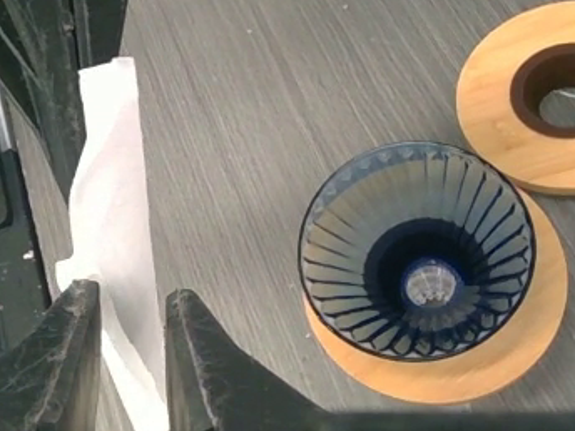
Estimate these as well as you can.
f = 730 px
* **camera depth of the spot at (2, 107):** 61.1 cm
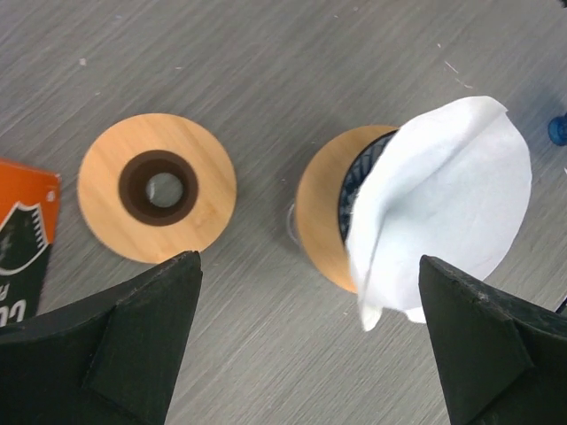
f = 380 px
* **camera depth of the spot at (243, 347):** 34.5 cm
